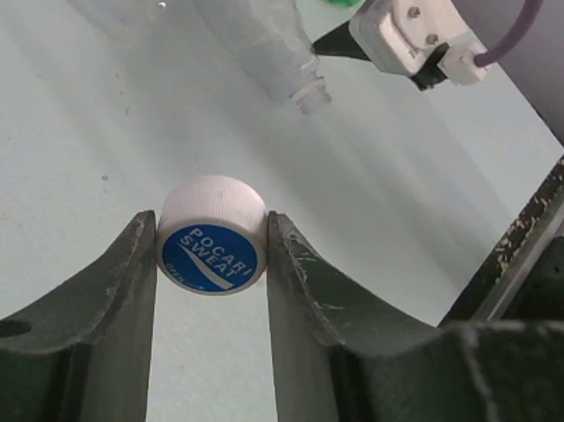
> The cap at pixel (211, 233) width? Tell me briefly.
2.7 centimeters
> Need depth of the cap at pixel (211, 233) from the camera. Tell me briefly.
Roughly 13.3 centimeters from the viewpoint.
